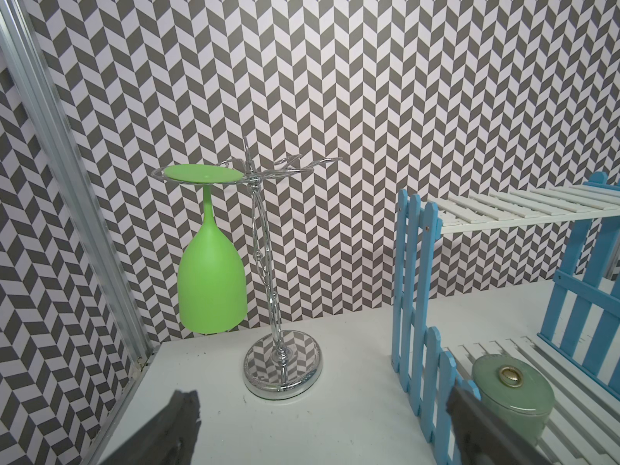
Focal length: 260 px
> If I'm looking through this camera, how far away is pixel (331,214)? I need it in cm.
54.4 centimeters from the camera.
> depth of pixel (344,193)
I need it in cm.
Maybe 53.6 centimeters.
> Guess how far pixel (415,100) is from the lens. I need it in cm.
That's 50.0 centimeters.
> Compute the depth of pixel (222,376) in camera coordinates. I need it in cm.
About 45.7 centimeters.
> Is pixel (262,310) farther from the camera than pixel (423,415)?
Yes.
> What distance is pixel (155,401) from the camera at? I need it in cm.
Around 42.0 centimeters.
